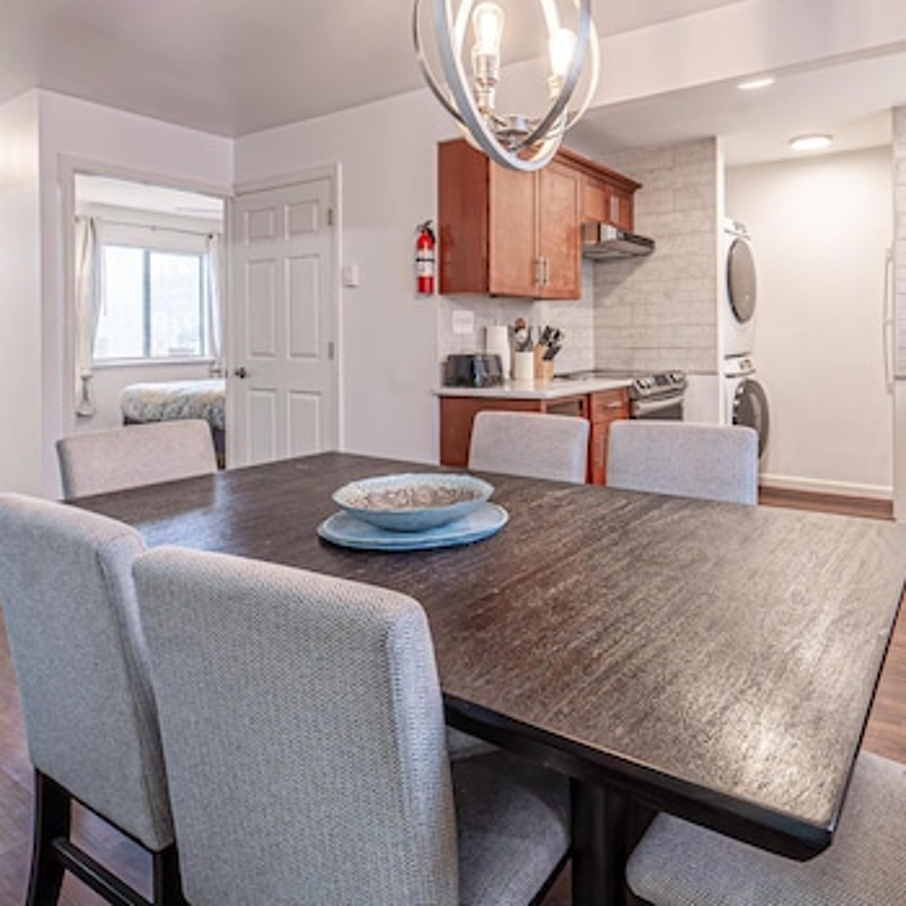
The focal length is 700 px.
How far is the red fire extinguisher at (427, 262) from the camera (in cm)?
358.0
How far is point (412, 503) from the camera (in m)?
1.609
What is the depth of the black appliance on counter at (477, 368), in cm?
360.0
